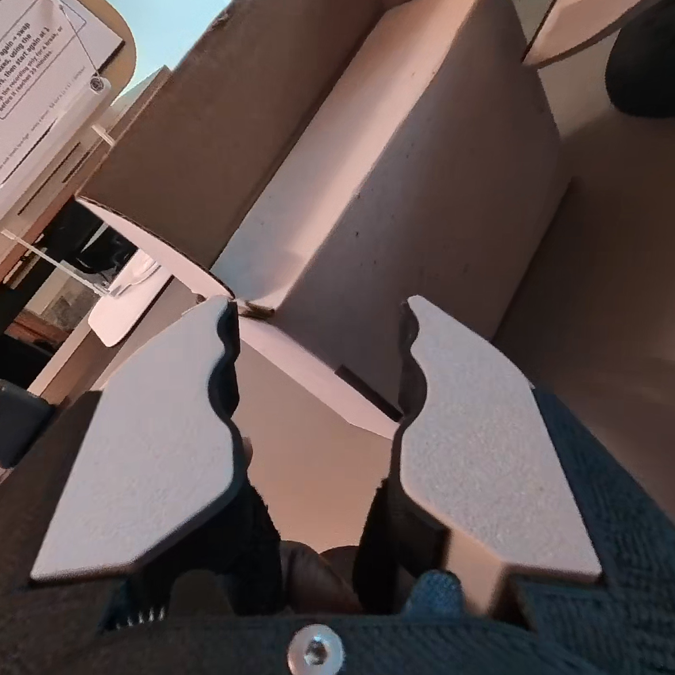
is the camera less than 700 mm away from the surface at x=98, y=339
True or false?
true
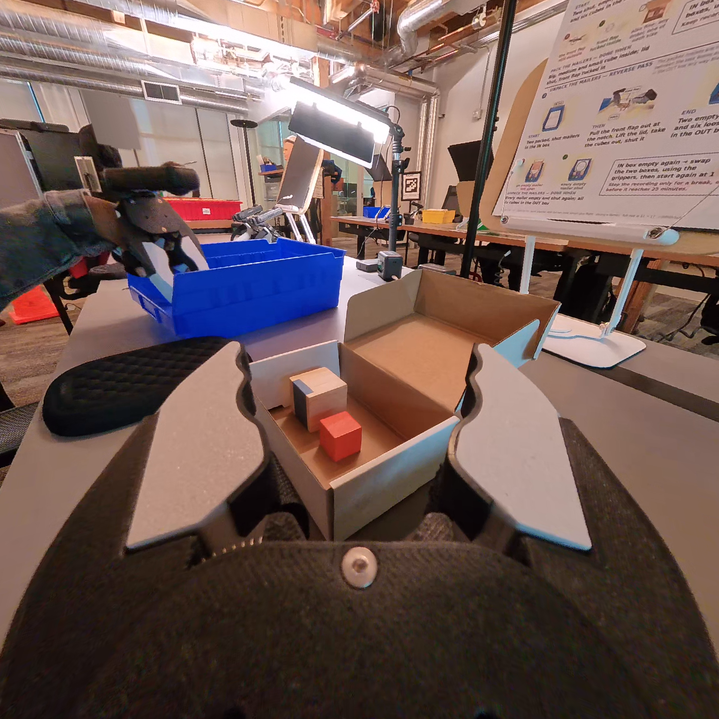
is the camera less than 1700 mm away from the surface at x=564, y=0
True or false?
false
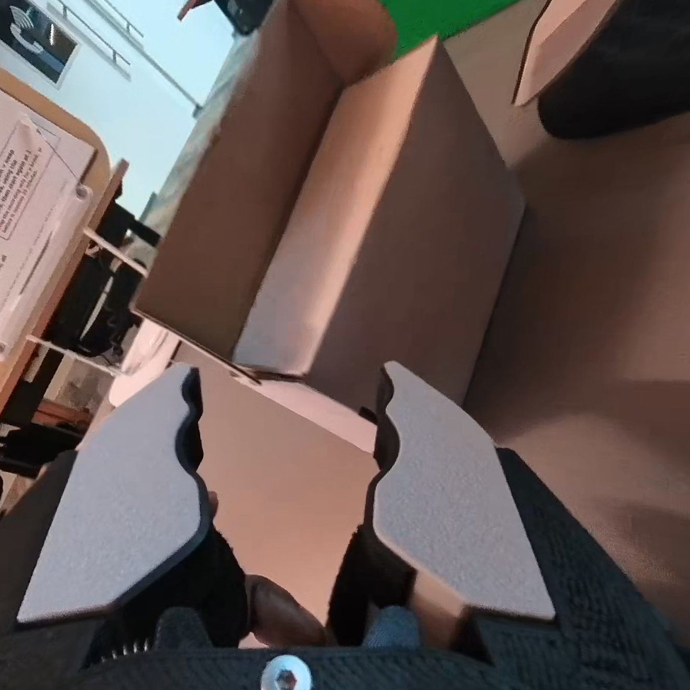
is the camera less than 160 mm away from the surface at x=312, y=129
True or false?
false
